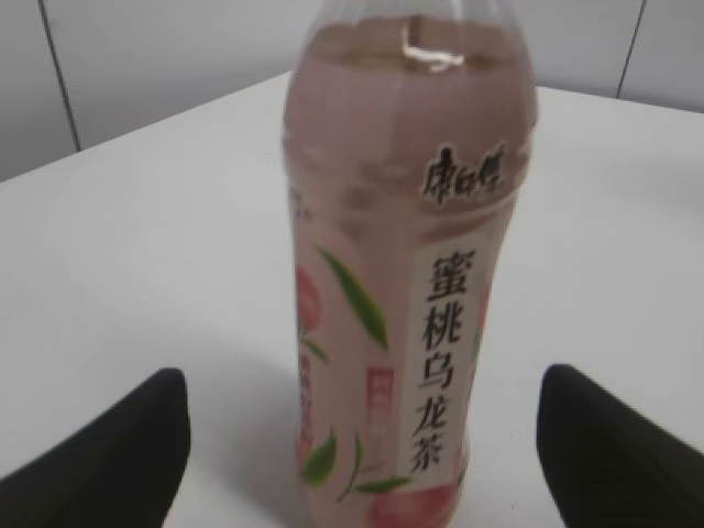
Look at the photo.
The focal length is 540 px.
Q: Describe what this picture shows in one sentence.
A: A pink bottled drink with a leafy label and Chinese writing stands on a white surface, with two dark gripper fingers at the lower left and right.
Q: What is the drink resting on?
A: It is standing on a white surface.
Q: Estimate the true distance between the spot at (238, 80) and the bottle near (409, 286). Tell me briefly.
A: approx 61.6 cm
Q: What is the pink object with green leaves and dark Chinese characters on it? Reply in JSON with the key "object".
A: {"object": "bottle"}
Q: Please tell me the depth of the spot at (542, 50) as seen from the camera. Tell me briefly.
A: 61.9 cm, roughly.
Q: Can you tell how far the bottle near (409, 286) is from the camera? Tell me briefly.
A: Approximately 12.1 cm.
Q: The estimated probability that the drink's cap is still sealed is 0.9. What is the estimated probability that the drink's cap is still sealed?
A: The estimated probability is 0.9.
